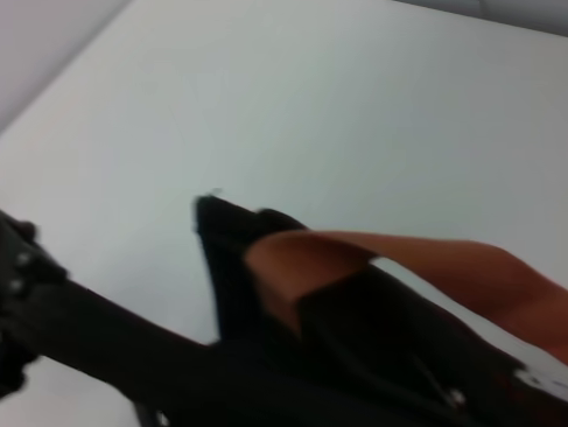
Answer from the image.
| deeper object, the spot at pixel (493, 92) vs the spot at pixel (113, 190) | spot at pixel (113, 190) |
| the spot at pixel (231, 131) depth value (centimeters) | 58.5 |
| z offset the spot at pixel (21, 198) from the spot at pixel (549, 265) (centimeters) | 26.7 |
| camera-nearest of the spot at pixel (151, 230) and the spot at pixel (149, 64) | spot at pixel (151, 230) |
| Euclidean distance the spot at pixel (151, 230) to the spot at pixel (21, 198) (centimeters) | 17.1 |
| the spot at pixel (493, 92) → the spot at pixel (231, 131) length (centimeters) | 21.5 |
